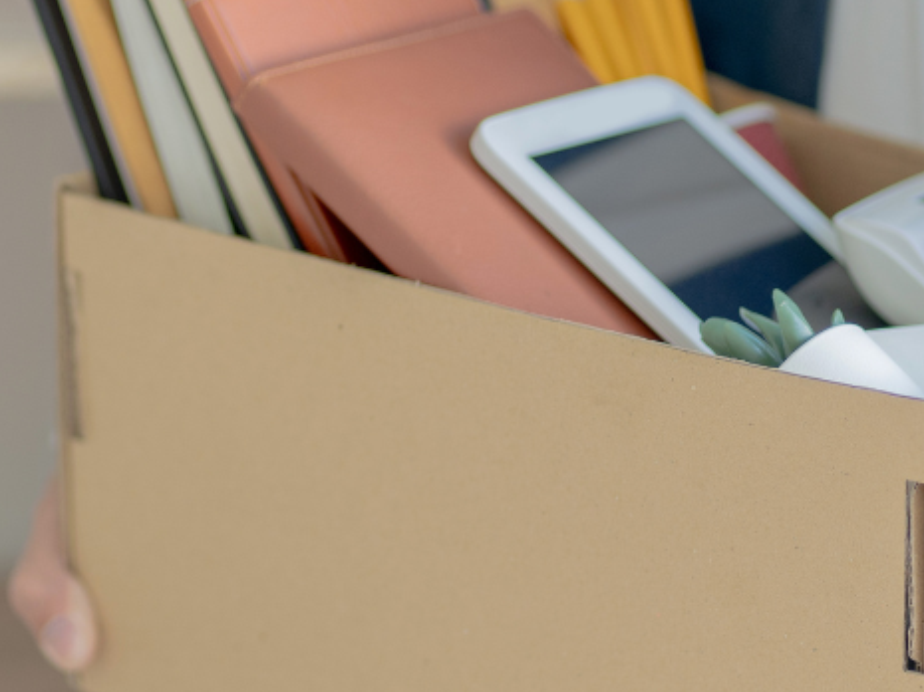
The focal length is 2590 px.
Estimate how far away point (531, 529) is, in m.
1.058
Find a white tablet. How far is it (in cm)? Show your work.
Position in the image: (668, 205)
Edges: (493, 118), (875, 321)
Apparent size = sqrt((875 - 493)^2 + (321 - 118)^2) = 433 px
Real size: about 19.1 cm
Distance = focal length * real size / apparent size = 2590 * 19.1 / 433 = 114.2 cm
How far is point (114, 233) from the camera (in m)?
1.161
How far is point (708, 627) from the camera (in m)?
1.020
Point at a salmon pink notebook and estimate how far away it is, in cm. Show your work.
Position in the image: (428, 164)
Edges: (308, 60), (650, 335)
Apparent size = sqrt((650 - 308)^2 + (335 - 60)^2) = 439 px
Real size: about 18.7 cm
Distance = focal length * real size / apparent size = 2590 * 18.7 / 439 = 110.3 cm
